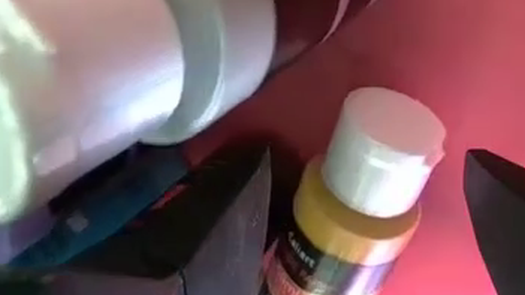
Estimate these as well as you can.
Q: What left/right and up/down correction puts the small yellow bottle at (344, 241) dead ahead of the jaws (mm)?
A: Left 5 mm, down 16 mm
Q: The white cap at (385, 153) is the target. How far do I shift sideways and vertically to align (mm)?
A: Right 3 mm, up 6 mm
